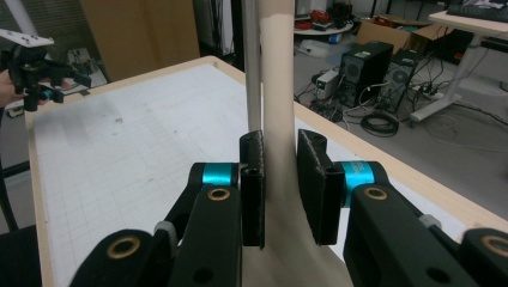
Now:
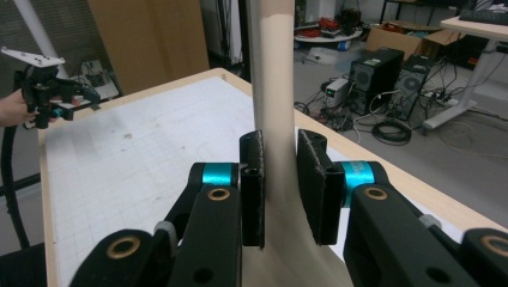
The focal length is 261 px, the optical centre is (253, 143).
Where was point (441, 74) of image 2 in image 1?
[428, 68]
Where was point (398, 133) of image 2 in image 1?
[386, 125]
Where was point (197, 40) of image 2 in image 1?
[187, 29]
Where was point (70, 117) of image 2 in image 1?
[60, 100]
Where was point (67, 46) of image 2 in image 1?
[52, 32]
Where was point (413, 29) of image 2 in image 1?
[403, 23]
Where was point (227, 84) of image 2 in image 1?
[218, 71]
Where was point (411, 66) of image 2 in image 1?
[400, 59]
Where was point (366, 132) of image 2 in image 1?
[355, 123]
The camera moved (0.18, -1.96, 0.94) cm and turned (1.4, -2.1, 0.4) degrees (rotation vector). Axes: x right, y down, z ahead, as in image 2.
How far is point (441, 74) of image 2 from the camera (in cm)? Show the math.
Same point in image 1: (428, 68)
Lens distortion: small
With the camera's turn undone = (428, 68) rotated by (-1.4, 2.1, -0.4) degrees = (440, 72)
Parallax in y = 72 - 74 = -2 px, too small to triangulate
Depth ≈ 222.8 cm
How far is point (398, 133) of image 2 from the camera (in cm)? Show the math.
Same point in image 1: (386, 125)
Lens distortion: small
With the camera's turn undone = (386, 125) rotated by (-1.4, 2.1, -0.4) degrees = (398, 130)
Parallax in y = 130 - 133 = -3 px, too small to triangulate
Depth ≈ 164.9 cm
